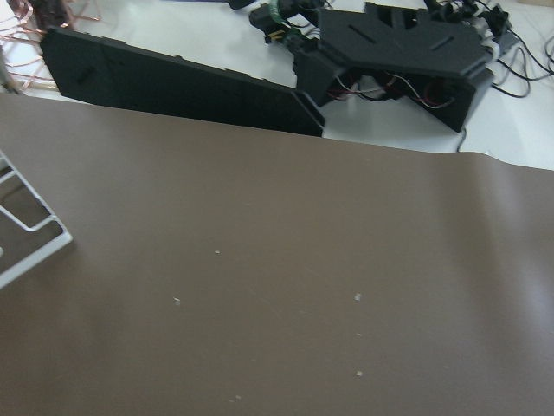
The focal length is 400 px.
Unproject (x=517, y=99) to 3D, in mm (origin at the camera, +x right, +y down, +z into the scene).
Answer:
(435, -201, 728)

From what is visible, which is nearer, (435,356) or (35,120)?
(435,356)

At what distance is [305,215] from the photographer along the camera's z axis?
444 millimetres

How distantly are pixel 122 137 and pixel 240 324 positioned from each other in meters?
0.270

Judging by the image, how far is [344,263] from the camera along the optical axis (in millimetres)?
416

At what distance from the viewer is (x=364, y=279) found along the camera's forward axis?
408mm

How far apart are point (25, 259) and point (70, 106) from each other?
8.40 inches

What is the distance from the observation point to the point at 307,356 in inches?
14.33

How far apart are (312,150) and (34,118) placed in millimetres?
343

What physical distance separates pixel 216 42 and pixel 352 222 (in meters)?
0.481

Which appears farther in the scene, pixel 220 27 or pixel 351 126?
pixel 220 27

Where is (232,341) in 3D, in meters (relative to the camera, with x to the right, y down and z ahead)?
(-0.041, 0.120, 0.367)

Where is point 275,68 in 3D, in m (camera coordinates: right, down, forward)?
(-0.003, -0.252, 0.715)

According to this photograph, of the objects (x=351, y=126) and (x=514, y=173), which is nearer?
(x=514, y=173)

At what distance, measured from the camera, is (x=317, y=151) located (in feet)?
1.624

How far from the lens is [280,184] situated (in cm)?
46.5

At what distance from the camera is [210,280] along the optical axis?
0.397 m

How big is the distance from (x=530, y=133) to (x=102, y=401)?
0.733 m

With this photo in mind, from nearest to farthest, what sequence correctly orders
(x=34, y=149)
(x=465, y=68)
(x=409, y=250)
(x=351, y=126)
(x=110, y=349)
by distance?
(x=110, y=349), (x=409, y=250), (x=34, y=149), (x=465, y=68), (x=351, y=126)

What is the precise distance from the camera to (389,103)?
699mm

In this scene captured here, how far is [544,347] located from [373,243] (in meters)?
0.187

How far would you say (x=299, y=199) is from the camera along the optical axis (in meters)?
0.455

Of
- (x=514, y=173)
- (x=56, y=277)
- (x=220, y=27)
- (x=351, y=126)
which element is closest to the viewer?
(x=56, y=277)
